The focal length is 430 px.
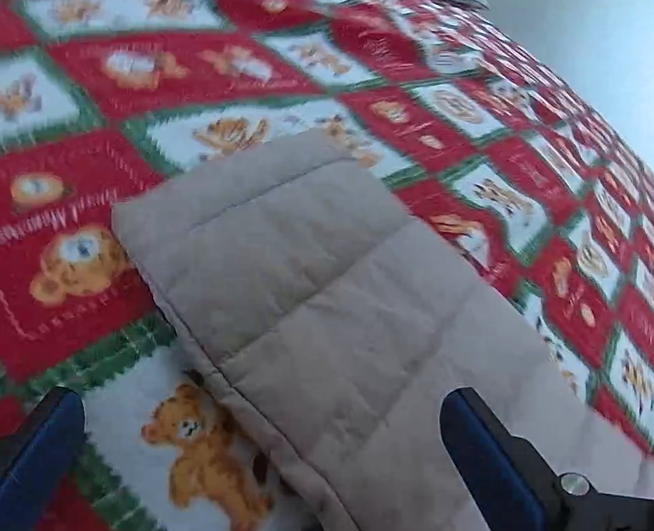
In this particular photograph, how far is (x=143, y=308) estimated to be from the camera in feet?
0.460

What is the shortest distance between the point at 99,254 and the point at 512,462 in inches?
5.73

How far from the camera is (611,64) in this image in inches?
53.66

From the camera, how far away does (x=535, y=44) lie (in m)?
1.522

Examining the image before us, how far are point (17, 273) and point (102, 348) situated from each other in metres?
0.042

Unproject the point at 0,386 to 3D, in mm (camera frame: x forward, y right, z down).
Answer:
(100, -96, 37)

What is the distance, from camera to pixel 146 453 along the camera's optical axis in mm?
111

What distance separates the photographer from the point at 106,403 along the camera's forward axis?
11.4cm

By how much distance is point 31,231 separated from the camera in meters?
0.136

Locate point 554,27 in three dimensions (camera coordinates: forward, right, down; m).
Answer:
(1.447, 0.980, -0.966)

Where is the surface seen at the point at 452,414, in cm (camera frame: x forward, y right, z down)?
(10.8, 3.4, 3.8)

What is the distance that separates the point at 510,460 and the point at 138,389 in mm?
106

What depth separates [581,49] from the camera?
1418 mm

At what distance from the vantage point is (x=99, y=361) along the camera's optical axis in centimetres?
12.1

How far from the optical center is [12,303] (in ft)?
0.384

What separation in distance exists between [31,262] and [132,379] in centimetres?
5.8
